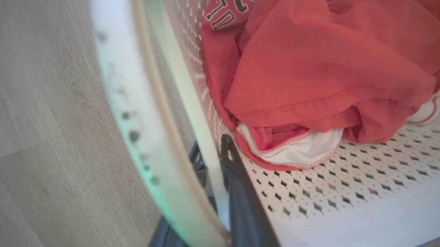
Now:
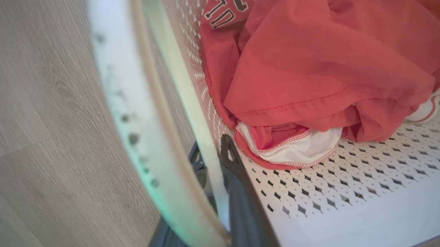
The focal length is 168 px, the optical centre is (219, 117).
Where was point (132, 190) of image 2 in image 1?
[135, 190]
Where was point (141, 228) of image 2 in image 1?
[141, 230]
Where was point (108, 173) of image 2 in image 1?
[113, 172]
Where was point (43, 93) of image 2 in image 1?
[58, 93]
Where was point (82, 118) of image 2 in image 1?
[92, 118]
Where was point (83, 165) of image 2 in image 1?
[90, 163]
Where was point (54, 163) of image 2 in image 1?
[62, 160]
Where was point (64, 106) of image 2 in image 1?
[76, 106]
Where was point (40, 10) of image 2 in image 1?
[62, 20]
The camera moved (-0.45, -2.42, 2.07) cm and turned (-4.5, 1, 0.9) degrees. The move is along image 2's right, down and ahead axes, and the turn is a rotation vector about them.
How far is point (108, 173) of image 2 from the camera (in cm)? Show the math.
Same point in image 1: (113, 172)
Lens distortion: small
With the camera's turn undone = (113, 172) rotated by (4.5, -1, -0.9) degrees = (112, 160)
Shift in y = 160 - 173 = -13 px
Pixels from centre = 160 - 117 = 43 px
Depth = (focal length · move down - pixels from centre · move ahead) / shift = (168 · (-2.42) - 43 · 2.07) / (-13) = (-406.56 - 89.01) / (-13) = -495.57 / (-13) = 38.1 cm
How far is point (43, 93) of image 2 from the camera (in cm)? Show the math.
Same point in image 1: (58, 93)
Lens distortion: too large to triangulate
Depth ≈ 31.4 cm
